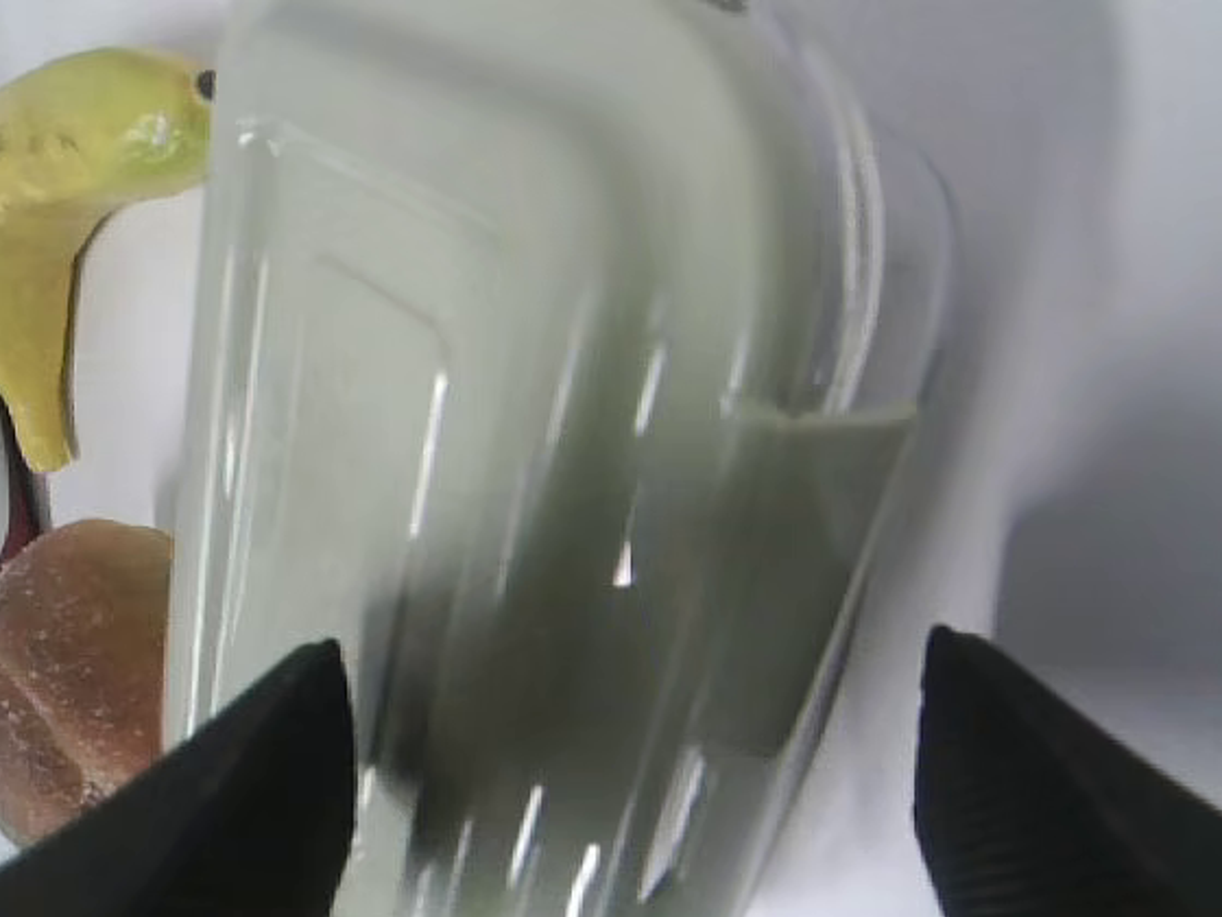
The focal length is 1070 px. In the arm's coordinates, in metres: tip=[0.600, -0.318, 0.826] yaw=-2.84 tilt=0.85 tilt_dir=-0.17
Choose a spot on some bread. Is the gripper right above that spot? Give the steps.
Bread: at (62, 682)
Where the gripper would land: (632, 709)
Error right in the image ≈ -0.172 m
Error up in the image ≈ -0.026 m, ignoring height (the point only appears above the landing spot because of the viewpoint)
Image right, in the arm's axes = (cos(yaw), sin(yaw)) = (cos(-2.84), sin(-2.84)) = (-0.955, -0.297)
Image up, in the arm's axes = (-sin(yaw), cos(yaw)) = (0.297, -0.955)
Move = error right × image right + error up × image up = -0.172 × (-0.955, -0.297) + (-0.026) × (0.297, -0.955) = (0.157, 0.076) m
Goal = tip + move = (0.600, -0.318) + (0.157, 0.076) = (0.757, -0.242) m
Length of the move = √(0.157² + 0.076²) = 0.174 m
Lined up (within 0.02 m)? 0.174 ≥ 0.02, so no
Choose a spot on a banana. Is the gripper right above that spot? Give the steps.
Banana: at (97, 132)
Where the gripper would land: (632, 709)
Error right in the image ≈ -0.177 m
Error up in the image ≈ 0.096 m
Image right, in the arm's axes = (cos(yaw), sin(yaw)) = (cos(-2.84), sin(-2.84)) = (-0.955, -0.297)
Image up, in the arm's axes = (-sin(yaw), cos(yaw)) = (0.297, -0.955)
Move = error right × image right + error up × image up = -0.177 × (-0.955, -0.297) + 0.096 × (0.297, -0.955) = (0.198, -0.039) m
Goal = tip + move = (0.600, -0.318) + (0.198, -0.039) = (0.798, -0.357) m
Length of the move = √(0.198² + (-0.039)²) = 0.202 m
Lined up (within 0.02 m)? 0.202 ≥ 0.02, so no
